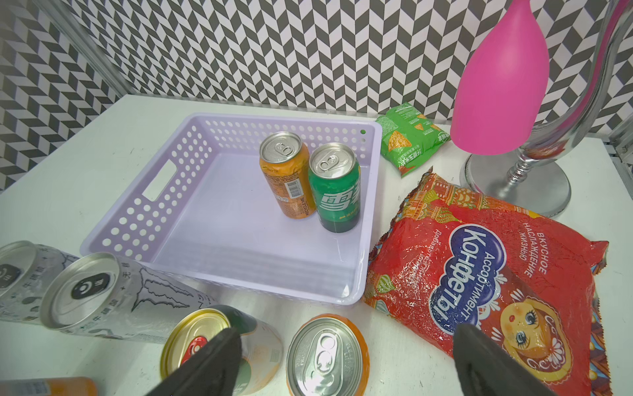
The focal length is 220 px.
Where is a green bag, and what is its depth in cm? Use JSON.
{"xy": [412, 138], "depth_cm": 39.7}
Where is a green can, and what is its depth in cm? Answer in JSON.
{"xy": [335, 168], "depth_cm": 25.5}
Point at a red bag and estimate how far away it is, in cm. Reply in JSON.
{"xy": [475, 261], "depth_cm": 25.5}
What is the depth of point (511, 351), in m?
0.22
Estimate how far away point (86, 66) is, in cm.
56.2
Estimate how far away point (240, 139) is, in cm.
40.8
